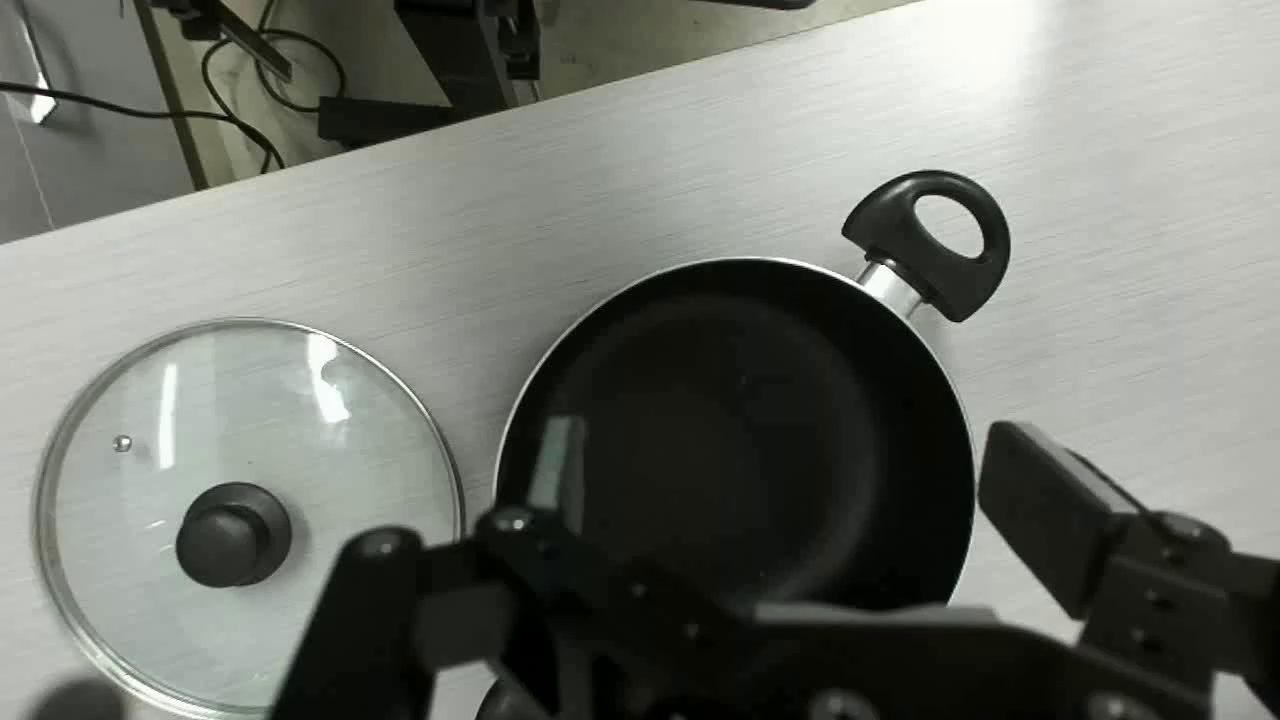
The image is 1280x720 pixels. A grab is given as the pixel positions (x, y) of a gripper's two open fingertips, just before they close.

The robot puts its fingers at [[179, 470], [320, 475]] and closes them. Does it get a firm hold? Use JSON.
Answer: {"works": false, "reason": "slips"}

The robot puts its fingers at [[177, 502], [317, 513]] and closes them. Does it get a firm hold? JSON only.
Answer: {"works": true}

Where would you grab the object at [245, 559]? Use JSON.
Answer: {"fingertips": [[204, 472], [290, 584]]}

